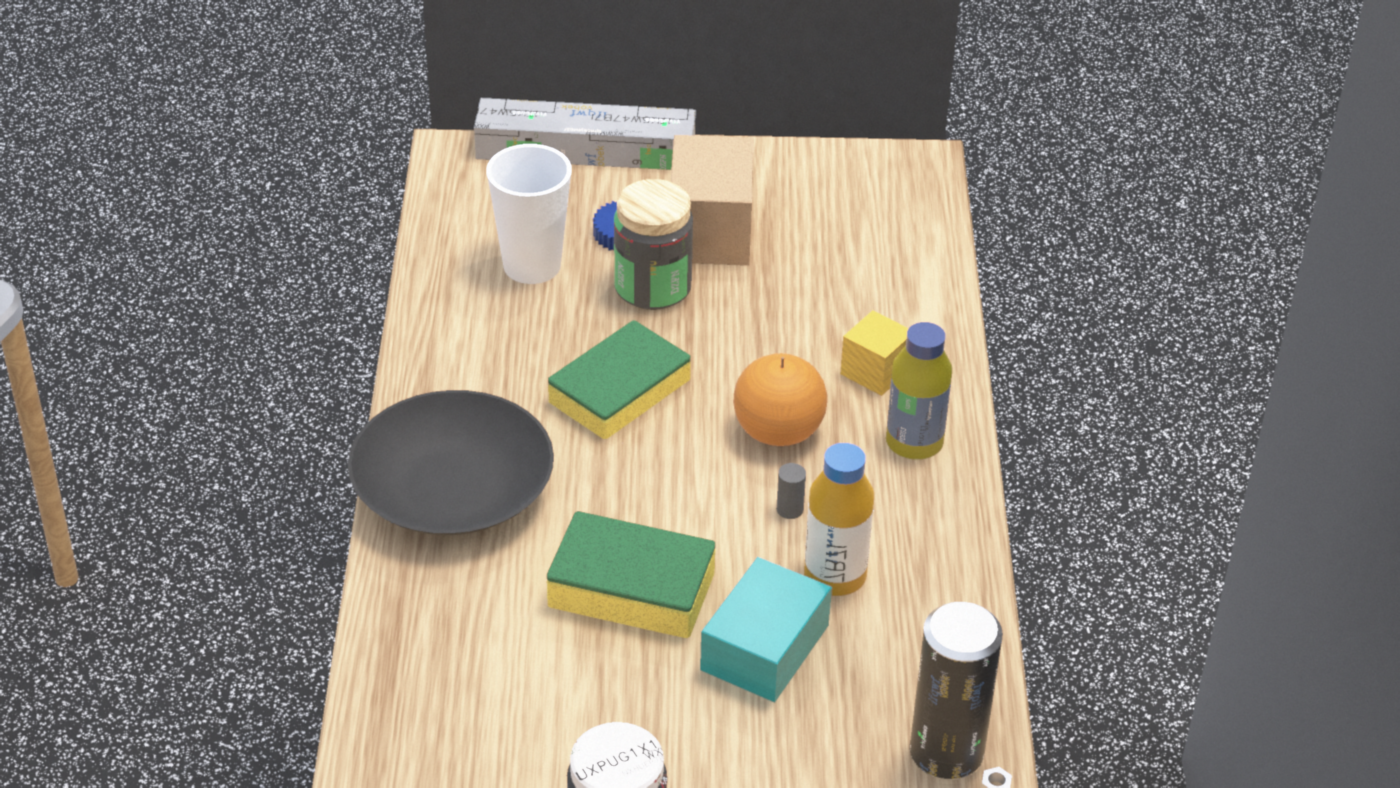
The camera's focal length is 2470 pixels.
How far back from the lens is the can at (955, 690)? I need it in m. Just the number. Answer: 1.67
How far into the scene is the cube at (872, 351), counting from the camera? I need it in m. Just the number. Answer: 2.00
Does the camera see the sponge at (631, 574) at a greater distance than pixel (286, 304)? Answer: no
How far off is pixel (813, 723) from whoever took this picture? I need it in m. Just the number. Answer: 1.77
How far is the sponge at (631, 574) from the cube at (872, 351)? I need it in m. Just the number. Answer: 0.31
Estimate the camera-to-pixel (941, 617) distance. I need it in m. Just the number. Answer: 1.67
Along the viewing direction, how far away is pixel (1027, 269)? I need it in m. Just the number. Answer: 3.57
